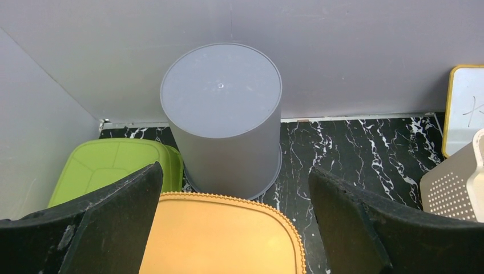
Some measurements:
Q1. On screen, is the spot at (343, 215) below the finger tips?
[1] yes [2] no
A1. [1]

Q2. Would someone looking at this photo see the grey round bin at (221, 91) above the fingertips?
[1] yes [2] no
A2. [1]

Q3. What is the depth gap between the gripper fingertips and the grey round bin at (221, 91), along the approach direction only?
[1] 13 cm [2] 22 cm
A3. [2]

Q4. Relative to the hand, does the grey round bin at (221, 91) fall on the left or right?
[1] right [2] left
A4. [2]

